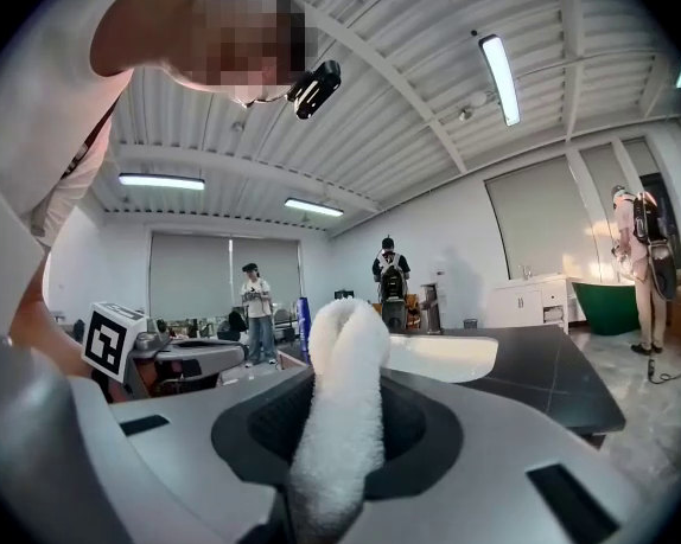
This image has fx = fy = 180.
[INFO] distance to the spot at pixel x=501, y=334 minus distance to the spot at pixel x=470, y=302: -223 centimetres
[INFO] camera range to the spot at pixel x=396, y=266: 218 centimetres
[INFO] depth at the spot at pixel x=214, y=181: 236 centimetres
